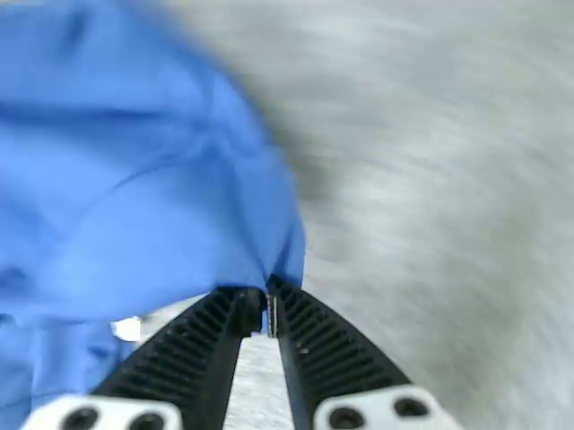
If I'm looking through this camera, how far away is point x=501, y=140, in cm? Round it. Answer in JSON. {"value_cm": 19}
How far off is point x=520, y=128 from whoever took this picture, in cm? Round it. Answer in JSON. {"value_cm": 19}
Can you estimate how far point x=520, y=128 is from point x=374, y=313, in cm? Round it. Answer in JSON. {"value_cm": 12}
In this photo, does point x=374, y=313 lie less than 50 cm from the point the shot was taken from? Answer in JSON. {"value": true}
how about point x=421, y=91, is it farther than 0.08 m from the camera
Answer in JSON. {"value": true}
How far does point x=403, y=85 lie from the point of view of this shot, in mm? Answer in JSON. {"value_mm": 183}
